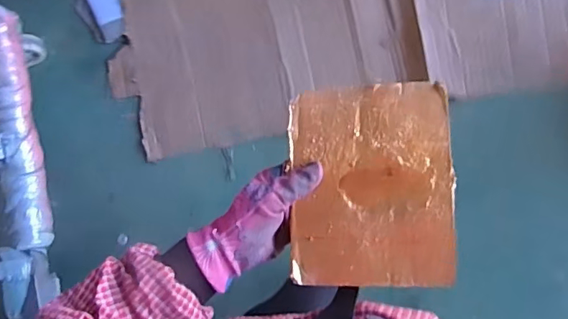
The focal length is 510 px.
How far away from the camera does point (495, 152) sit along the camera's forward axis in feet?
4.193

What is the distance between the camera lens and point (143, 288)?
396 mm

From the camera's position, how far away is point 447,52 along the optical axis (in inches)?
50.54

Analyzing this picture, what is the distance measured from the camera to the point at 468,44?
4.234ft

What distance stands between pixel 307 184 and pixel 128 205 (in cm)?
104.0

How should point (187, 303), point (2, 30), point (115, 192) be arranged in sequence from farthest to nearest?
point (115, 192) → point (2, 30) → point (187, 303)

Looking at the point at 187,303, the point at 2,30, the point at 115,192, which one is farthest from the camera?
the point at 115,192

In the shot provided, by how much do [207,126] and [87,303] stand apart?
3.289 feet

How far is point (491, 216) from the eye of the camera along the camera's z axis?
128.1cm

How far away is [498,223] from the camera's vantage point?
4.181 ft

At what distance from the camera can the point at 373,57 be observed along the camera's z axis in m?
1.362

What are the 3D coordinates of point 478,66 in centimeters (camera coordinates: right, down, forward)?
(48.6, -23.2, 127.6)

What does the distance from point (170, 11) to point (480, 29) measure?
82.1 cm

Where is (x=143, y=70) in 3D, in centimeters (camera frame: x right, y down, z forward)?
(-38.4, -24.5, 140.3)

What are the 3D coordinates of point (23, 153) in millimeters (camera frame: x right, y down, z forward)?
(-603, -14, 1182)

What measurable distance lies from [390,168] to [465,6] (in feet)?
3.413

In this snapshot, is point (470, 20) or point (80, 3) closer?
point (470, 20)

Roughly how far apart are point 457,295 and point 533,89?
21.34 inches

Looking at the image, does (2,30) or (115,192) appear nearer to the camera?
(2,30)

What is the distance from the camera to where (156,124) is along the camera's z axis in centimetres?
139.7

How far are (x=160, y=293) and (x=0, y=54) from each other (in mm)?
1055

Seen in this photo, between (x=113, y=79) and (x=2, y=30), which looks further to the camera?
(x=113, y=79)

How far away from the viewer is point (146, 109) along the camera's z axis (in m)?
1.407
